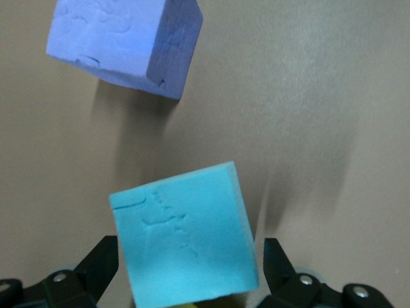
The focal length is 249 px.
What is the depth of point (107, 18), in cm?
12.1
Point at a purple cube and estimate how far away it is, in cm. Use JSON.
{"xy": [126, 41], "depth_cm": 12.0}
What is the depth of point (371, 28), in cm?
15.3
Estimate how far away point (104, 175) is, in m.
0.188
